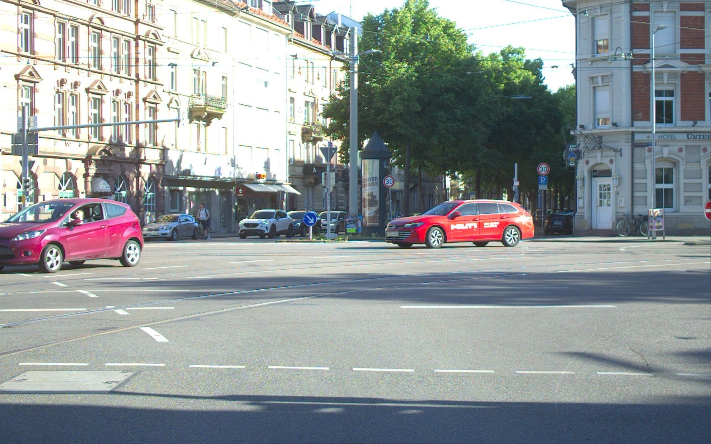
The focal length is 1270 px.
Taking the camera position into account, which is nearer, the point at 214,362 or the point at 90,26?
the point at 214,362

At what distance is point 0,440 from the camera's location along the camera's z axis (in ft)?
24.9

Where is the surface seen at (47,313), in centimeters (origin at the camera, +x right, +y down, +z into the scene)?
(-383, 119, 1587)

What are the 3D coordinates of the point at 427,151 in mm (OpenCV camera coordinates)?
(4354, -3857, 74351)

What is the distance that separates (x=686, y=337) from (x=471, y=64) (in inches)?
2223

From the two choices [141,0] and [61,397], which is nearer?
[61,397]

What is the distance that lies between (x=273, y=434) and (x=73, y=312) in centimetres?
851

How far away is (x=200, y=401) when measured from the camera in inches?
360

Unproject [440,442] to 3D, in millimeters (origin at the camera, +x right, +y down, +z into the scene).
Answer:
(542, 1384, 7845)

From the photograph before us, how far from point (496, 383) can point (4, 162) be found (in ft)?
170

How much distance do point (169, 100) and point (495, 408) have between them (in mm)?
67885

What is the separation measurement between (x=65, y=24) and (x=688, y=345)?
5561 centimetres

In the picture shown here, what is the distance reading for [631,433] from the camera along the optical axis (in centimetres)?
833

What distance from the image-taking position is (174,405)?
8962mm

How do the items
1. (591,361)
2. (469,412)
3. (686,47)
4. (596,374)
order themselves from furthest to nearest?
1. (686,47)
2. (591,361)
3. (596,374)
4. (469,412)

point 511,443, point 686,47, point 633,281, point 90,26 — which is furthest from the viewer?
point 90,26

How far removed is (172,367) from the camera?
35.0 feet

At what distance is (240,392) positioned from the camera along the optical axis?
9669 millimetres

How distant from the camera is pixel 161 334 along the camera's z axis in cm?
1343

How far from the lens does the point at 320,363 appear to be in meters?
11.3

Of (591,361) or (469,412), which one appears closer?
(469,412)

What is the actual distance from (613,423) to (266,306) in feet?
28.8

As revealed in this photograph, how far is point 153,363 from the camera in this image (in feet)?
36.0
